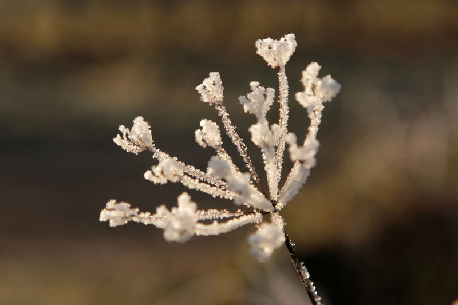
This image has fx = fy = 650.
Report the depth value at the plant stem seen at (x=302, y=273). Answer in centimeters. 14.7
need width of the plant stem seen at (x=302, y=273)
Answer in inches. 0.1
